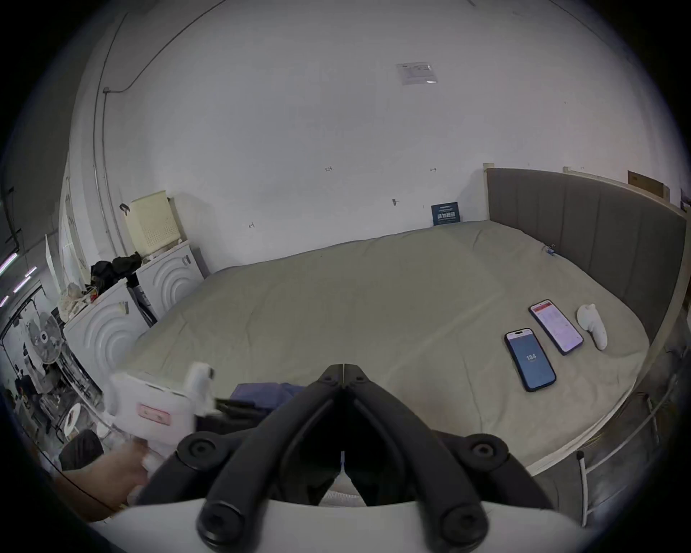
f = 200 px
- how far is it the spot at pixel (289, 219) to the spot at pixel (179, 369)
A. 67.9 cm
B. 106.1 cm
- B
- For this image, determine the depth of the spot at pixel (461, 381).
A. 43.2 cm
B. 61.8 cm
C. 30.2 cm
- C
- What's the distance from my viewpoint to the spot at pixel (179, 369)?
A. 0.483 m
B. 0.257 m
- A
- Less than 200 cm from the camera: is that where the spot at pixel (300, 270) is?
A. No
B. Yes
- B
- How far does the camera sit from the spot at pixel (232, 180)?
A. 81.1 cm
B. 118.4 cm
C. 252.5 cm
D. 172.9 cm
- B
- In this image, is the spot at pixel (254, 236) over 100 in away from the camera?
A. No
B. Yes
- A
